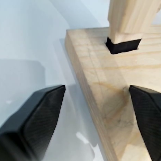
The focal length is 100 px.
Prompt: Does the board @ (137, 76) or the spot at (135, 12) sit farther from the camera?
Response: The board @ (137, 76)

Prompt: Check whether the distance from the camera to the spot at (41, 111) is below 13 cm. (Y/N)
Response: Y

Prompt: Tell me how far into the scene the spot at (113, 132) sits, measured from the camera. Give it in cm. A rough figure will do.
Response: 8 cm

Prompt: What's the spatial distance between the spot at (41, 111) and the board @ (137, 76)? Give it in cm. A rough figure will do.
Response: 10 cm

